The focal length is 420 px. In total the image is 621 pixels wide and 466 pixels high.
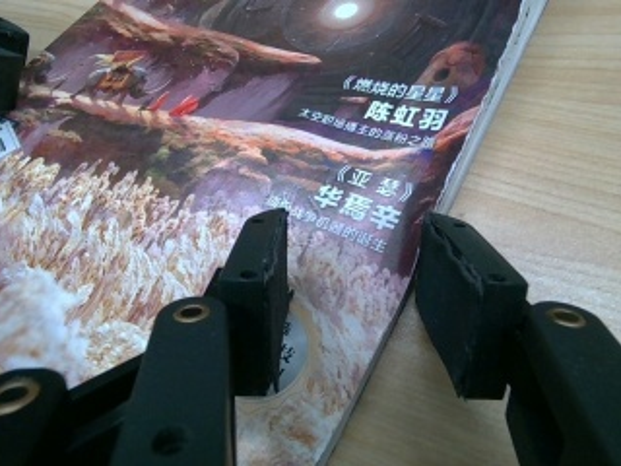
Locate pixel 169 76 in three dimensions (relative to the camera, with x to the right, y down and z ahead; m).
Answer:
(-0.054, -0.060, 0.162)

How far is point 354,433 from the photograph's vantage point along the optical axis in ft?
0.32

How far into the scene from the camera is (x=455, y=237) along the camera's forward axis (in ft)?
0.28

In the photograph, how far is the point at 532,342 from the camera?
0.06 meters

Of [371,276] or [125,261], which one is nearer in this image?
[371,276]

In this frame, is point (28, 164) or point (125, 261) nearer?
point (125, 261)

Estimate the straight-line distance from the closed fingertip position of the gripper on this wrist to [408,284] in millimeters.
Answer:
21

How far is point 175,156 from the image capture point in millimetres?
138

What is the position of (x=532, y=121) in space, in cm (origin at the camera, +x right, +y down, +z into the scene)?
(7.0, -3.5, 13.1)

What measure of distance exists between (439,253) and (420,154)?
3.3 cm

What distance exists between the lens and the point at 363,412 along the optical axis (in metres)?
0.10

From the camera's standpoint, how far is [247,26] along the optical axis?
0.546ft

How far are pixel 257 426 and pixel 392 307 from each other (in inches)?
1.51

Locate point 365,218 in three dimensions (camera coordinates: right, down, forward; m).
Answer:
(0.014, -0.004, 0.103)

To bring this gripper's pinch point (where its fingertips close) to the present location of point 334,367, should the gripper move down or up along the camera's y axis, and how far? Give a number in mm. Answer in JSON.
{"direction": "down", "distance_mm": 21}

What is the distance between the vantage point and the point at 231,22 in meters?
0.17

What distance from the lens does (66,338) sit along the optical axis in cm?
10.8

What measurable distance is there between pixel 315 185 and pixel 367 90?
3.6 cm

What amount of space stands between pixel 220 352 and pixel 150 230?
73 millimetres

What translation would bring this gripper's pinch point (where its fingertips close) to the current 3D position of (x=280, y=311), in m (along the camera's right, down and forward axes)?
(-0.017, 0.008, -0.024)

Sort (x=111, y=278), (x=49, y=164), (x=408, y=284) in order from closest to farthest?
1. (x=408, y=284)
2. (x=111, y=278)
3. (x=49, y=164)

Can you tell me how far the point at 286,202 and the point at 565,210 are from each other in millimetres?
79

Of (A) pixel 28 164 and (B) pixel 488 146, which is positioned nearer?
(B) pixel 488 146

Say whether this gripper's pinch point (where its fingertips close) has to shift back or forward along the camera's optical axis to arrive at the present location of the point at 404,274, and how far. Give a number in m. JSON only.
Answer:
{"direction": "back", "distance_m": 0.017}

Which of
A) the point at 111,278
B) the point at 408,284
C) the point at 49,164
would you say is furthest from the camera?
the point at 49,164

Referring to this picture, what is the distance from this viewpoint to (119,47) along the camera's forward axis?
0.18 m

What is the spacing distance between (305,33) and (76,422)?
0.454 ft
